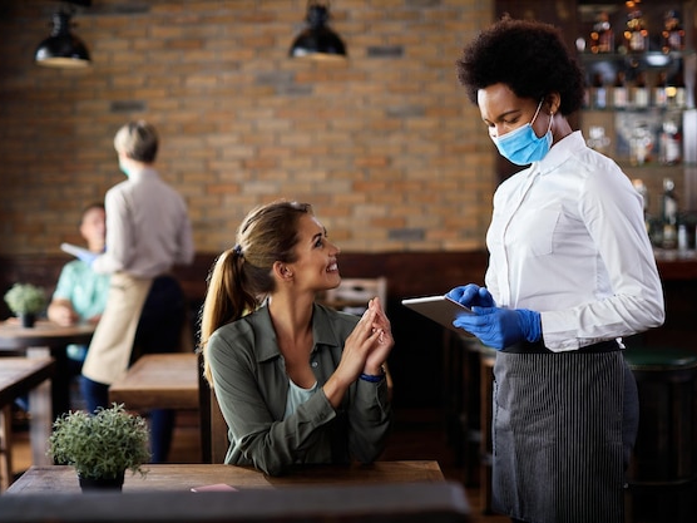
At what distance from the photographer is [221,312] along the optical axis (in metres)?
2.35

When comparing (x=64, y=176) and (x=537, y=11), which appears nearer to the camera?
(x=537, y=11)

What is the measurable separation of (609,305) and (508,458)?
0.46 metres

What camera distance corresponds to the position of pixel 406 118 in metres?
6.09

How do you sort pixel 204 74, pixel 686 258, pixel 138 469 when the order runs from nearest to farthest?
1. pixel 138 469
2. pixel 686 258
3. pixel 204 74

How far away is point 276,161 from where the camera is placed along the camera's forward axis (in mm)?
6116

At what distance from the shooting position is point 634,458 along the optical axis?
152 inches

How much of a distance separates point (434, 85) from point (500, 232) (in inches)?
156

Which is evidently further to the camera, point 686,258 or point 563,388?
point 686,258

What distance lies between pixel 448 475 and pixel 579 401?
9.46ft

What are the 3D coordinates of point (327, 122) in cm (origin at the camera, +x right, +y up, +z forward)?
(-13, 87, 609)

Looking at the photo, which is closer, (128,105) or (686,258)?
(686,258)

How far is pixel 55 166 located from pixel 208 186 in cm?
98

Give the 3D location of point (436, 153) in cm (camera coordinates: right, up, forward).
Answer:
(55, 68, 611)

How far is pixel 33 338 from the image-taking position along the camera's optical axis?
4.71 metres

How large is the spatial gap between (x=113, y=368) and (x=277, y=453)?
275 cm

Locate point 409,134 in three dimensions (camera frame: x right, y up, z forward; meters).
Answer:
(0.38, 0.79, 6.10)

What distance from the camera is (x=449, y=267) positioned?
19.9ft

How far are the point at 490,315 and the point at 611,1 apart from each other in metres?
3.17

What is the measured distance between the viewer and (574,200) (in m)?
2.09

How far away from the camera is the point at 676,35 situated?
4865 mm

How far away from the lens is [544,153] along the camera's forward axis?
2182 mm

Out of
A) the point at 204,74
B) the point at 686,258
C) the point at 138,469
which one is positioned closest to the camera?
the point at 138,469
